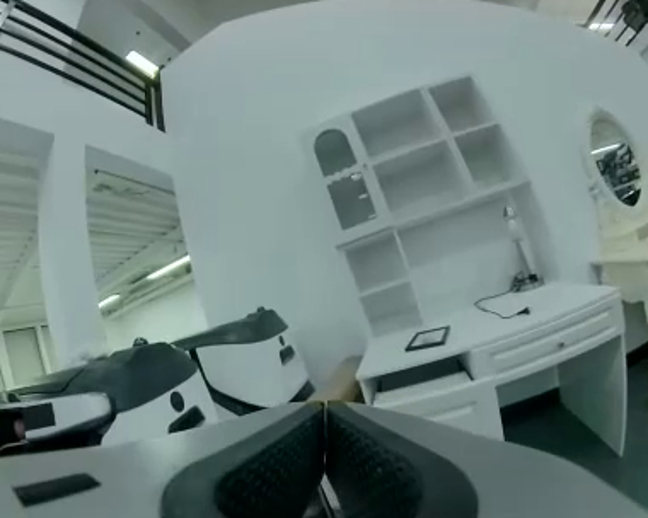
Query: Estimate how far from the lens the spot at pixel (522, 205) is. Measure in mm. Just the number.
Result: 1087
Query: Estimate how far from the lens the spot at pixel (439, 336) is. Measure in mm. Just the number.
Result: 909
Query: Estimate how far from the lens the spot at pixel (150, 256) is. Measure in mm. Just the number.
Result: 3705
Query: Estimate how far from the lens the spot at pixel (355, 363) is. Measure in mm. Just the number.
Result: 1241
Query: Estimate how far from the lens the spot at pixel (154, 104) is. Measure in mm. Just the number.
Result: 2078
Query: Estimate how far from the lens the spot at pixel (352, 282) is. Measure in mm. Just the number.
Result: 1225
